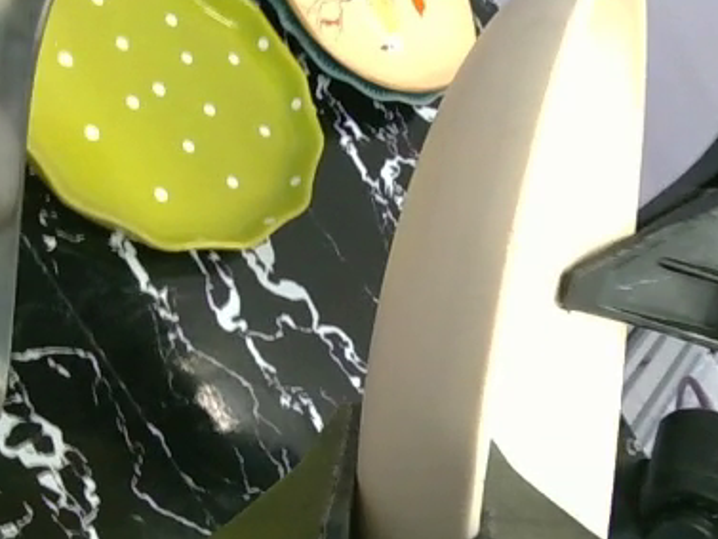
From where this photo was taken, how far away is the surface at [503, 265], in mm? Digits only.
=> 88
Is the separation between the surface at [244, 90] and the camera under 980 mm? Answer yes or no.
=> Yes
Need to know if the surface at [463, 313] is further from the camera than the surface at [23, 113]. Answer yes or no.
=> No
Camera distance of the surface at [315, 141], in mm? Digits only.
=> 493
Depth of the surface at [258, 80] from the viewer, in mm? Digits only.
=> 498
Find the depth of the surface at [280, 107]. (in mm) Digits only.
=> 500
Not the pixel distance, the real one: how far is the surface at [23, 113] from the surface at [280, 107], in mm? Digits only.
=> 346
